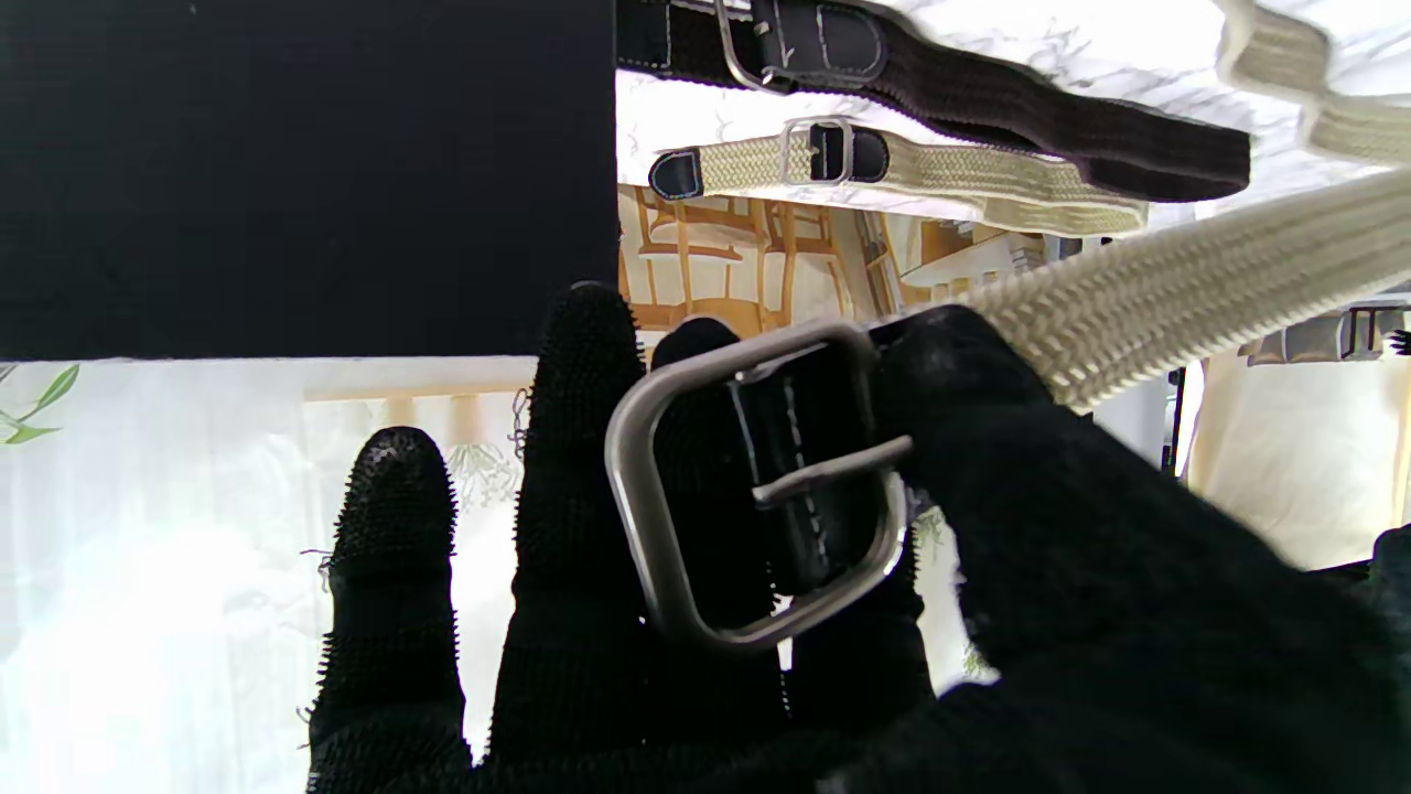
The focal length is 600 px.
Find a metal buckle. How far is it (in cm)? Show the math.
Position in the image: (840, 122)
Opposite edges: (781, 150), (853, 150)
Apparent size = 853 − 781 = 72 px
Actual size ≈ 4.5 cm
Distance = focal length × actual size ÷ apparent size = 600 × 4.5 ÷ 72 = 37.5 cm
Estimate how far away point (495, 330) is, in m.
0.156
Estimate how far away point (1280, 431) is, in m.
2.203
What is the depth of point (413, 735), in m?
0.093
